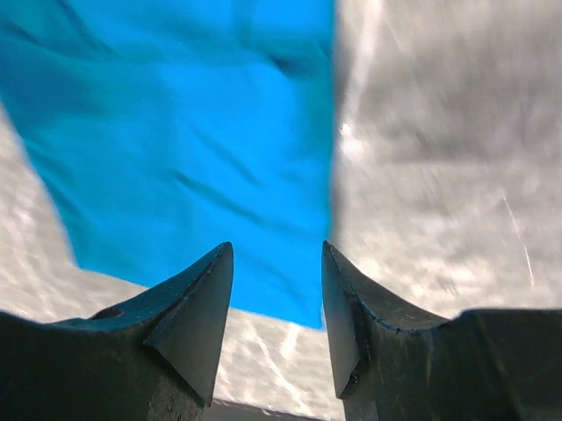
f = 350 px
Is the surface at <246, 18> set back farther from the camera than the surface at <482, 14>? (Y/N)
Answer:
Y.
how far away is the surface at <330, 125> from the camera in this shot
No need to be exact.
Answer:
178 millimetres.
Could you estimate how much farther the surface at <272, 309> is from the camera than the surface at <334, 84>? No need to be exact.
Answer:
98 millimetres.
depth from camera for the surface at <360, 150>
No need to be exact.
Answer:
181 millimetres.
